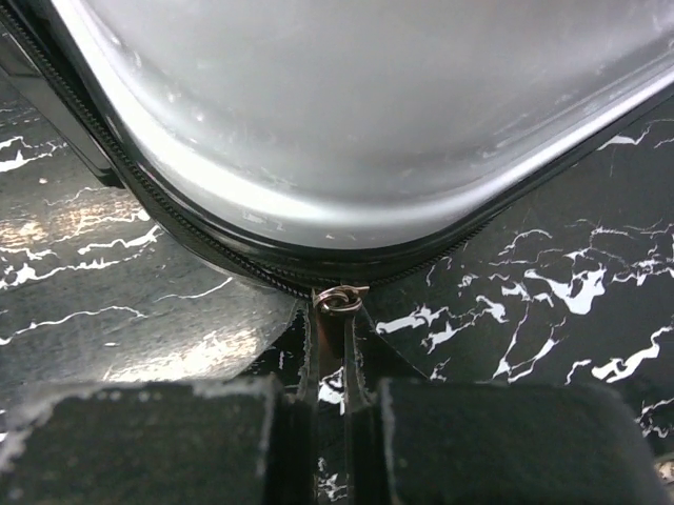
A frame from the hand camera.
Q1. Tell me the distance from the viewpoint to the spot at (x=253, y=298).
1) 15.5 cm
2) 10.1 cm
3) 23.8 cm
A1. 3

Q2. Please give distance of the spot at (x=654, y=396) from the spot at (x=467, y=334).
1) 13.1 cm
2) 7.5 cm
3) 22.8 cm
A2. 1

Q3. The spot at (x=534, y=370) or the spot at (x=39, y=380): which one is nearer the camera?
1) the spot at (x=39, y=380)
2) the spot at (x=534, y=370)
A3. 1

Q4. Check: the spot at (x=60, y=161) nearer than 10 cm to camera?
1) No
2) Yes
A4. 1

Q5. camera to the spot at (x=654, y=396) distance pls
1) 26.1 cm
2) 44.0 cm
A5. 1

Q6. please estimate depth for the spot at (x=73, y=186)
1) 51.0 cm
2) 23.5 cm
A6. 2

